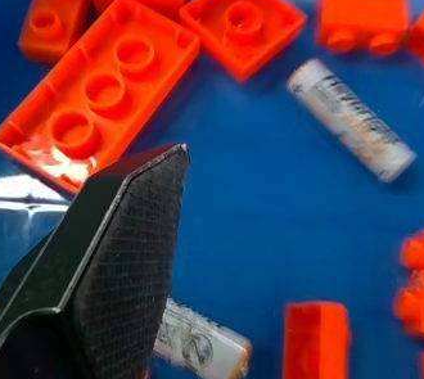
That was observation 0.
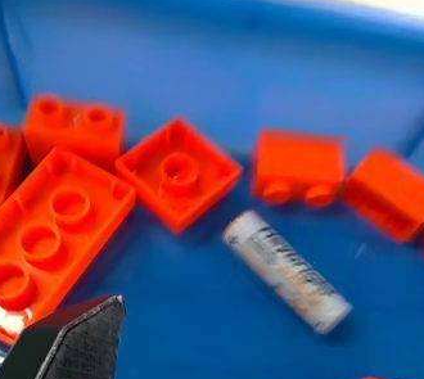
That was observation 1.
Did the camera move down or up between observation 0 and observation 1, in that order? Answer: up
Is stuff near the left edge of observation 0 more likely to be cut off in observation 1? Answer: yes
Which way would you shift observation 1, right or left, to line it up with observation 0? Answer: right
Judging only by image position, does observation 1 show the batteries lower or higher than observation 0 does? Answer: lower
